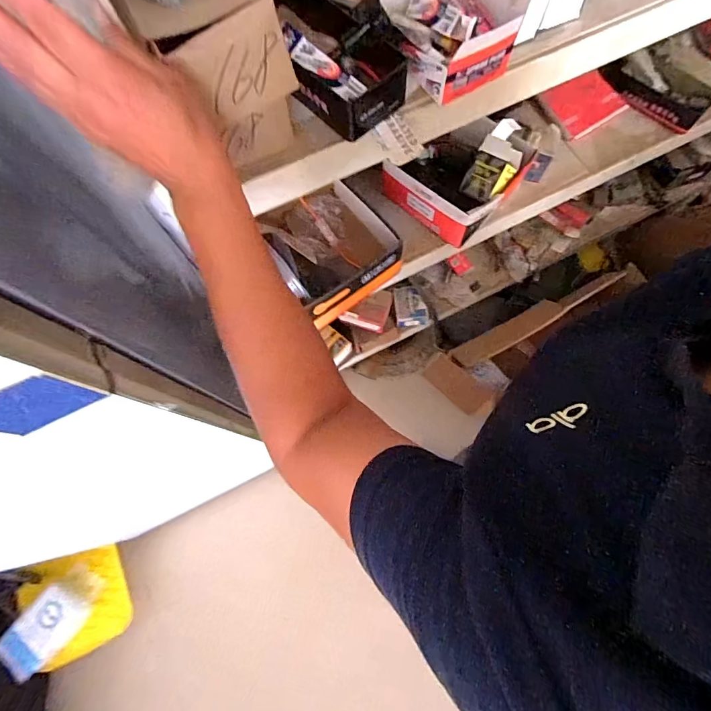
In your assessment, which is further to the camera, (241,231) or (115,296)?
(115,296)

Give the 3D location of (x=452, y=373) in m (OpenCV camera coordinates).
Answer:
(0.253, 0.044, 1.075)

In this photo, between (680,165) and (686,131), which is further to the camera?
(680,165)

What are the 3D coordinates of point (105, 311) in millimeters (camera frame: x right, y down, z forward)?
(-421, -75, 687)

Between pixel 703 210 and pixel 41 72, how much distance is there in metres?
1.681

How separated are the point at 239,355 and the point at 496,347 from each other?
98.9 cm

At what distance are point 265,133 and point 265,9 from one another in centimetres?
12.9

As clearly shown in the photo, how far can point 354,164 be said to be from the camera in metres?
0.452

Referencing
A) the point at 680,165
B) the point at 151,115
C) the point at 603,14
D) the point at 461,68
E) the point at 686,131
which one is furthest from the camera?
the point at 680,165

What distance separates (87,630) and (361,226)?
1.248 m

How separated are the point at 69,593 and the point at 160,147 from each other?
1.295 m

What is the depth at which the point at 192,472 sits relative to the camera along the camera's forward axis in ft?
4.271

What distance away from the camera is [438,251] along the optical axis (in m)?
0.801

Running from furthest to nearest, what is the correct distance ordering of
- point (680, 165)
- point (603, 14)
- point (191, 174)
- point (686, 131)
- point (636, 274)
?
point (680, 165), point (636, 274), point (686, 131), point (603, 14), point (191, 174)

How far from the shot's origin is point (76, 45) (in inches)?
9.01

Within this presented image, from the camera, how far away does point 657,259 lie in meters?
1.386

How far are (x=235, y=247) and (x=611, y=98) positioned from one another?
37.65 inches

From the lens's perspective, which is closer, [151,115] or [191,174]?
[151,115]

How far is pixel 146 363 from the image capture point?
0.512 m

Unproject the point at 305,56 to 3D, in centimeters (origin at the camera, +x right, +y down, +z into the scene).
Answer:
(-5.2, -30.8, 41.0)

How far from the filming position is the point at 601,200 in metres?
1.288

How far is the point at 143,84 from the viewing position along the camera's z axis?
0.254 metres

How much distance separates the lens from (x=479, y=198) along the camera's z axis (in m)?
0.739
